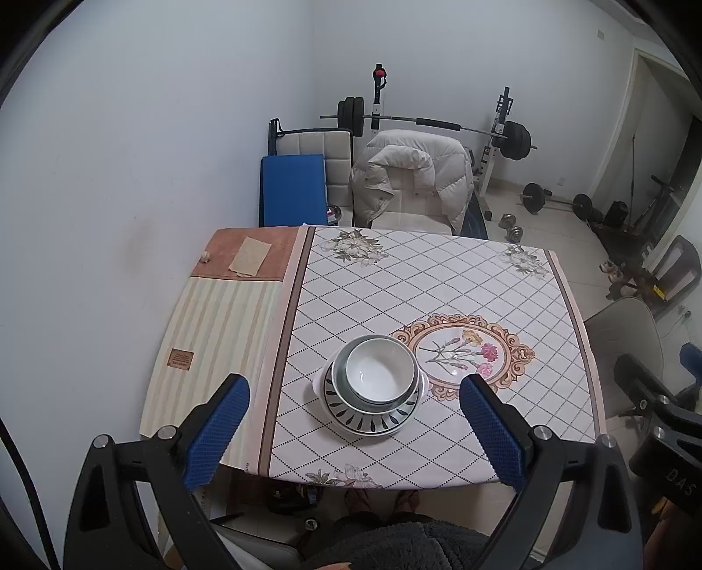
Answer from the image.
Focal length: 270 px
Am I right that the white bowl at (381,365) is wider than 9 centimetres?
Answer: yes
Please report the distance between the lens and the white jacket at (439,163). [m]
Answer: 1.097 metres, roughly.
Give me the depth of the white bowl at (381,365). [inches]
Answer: I'd say 18.2 inches.
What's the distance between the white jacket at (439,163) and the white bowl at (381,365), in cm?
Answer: Around 104.0 centimetres.
